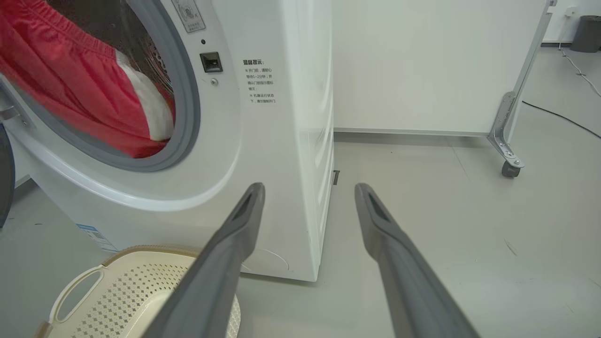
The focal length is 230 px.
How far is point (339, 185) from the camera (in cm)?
75.1
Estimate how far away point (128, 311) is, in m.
0.45
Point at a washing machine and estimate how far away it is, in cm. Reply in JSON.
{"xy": [235, 53], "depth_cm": 22.3}
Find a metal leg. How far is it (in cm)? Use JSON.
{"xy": [514, 165], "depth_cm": 67.2}
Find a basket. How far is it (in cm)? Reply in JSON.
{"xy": [115, 311], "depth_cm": 42.7}
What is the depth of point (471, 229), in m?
0.58
